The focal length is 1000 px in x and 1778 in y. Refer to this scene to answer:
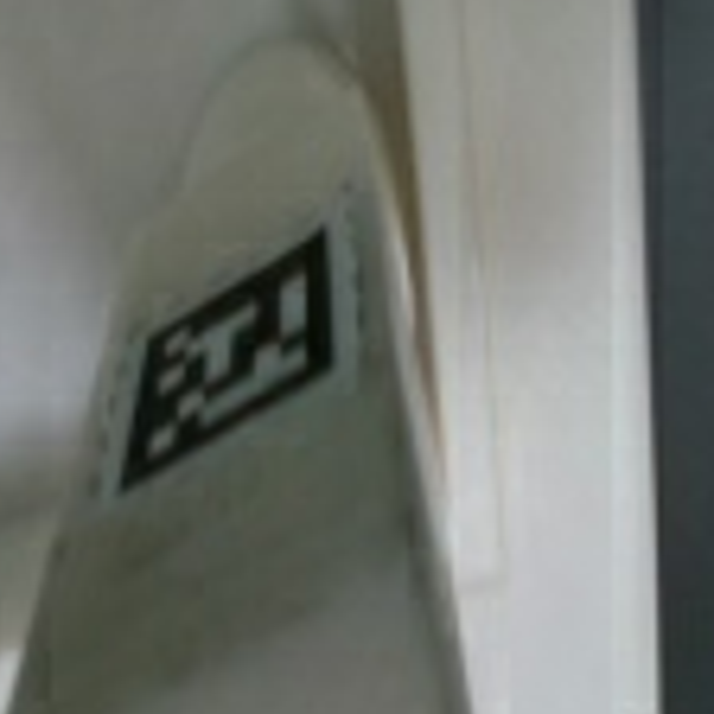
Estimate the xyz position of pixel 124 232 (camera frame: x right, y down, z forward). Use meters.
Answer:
(-0.036, -0.011, 0.152)

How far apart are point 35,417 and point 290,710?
0.103 meters

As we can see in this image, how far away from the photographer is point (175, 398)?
0.306 feet

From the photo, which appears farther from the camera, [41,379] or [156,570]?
[41,379]

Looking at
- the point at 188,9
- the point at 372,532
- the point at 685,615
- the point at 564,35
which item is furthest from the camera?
the point at 685,615

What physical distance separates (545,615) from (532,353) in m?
0.022

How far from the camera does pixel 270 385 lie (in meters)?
0.088

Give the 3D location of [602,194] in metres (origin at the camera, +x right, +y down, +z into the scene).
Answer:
(0.031, -0.011, 0.127)

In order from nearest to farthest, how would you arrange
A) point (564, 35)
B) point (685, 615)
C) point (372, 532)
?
point (372, 532) < point (564, 35) < point (685, 615)

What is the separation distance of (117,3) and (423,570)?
3.72 inches

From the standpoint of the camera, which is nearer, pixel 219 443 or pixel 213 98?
pixel 219 443

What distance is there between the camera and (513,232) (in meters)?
0.127

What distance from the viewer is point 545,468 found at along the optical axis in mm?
135

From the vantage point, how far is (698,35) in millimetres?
152

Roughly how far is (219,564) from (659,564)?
116 mm

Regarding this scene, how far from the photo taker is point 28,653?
2.98 inches

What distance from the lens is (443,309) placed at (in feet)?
0.424

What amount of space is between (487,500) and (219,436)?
5.8 centimetres

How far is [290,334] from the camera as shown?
0.093 m

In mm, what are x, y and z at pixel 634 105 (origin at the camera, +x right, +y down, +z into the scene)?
(34, -17, 125)

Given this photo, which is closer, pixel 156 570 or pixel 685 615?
pixel 156 570

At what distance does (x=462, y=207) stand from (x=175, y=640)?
66mm

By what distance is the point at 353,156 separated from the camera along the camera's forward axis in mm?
118
